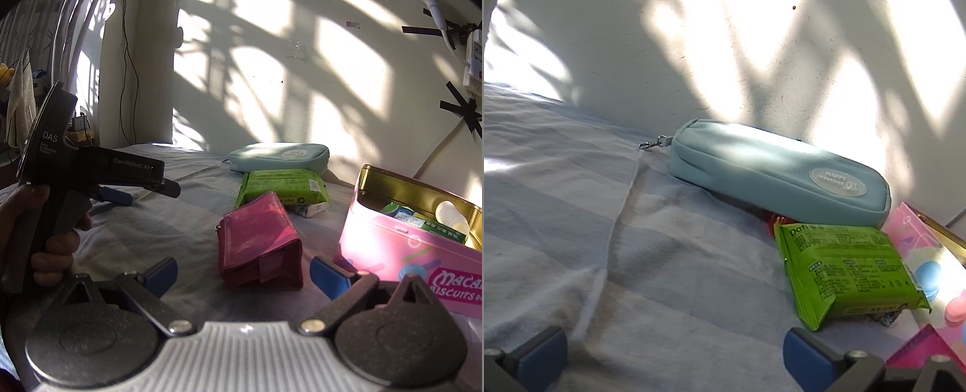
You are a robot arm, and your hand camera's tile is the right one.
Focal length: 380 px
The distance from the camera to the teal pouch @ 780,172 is 14 inches.
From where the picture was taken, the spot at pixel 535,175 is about 10 inches away.
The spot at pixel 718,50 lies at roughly 17 inches from the camera.
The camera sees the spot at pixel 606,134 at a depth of 15 inches.
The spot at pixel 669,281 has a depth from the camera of 8 inches.
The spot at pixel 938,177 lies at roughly 19 inches from the camera.
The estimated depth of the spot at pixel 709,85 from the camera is 18 inches.
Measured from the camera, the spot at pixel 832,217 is 13 inches away.
